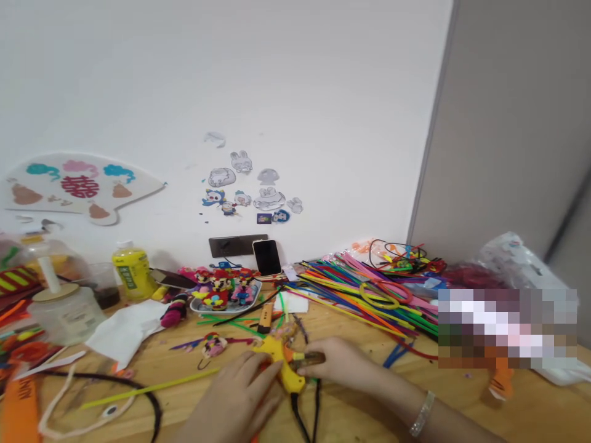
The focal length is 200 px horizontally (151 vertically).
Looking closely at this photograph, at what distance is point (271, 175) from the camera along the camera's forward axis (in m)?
0.55

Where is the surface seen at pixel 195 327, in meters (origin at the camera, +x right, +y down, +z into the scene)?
(-0.207, 0.293, 0.419)

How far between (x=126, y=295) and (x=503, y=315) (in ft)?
2.79

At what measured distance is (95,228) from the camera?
0.53 m

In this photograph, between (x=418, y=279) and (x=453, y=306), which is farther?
(x=418, y=279)

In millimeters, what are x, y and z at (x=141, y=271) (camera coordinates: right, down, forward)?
(-385, 165, 507)

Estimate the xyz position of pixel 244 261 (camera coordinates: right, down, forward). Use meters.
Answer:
(-0.170, 0.176, 0.660)

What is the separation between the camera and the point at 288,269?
62.7cm

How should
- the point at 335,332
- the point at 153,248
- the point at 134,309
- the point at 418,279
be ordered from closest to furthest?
the point at 335,332 < the point at 134,309 < the point at 418,279 < the point at 153,248

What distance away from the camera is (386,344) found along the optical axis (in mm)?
357

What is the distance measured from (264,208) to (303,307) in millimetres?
357

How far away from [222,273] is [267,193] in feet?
0.99

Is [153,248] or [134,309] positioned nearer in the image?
[134,309]

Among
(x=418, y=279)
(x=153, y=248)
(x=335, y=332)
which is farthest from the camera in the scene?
(x=153, y=248)

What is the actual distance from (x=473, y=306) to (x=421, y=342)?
0.15 meters

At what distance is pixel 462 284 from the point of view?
18.77 inches

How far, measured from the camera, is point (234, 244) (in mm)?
598

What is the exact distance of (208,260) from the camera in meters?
0.62

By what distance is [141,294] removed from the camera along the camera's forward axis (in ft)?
1.71

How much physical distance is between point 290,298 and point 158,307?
0.30 meters

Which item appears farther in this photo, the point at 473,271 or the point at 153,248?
the point at 153,248

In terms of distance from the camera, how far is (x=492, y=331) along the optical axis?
37.3 cm

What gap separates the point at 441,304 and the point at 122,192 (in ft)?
2.77
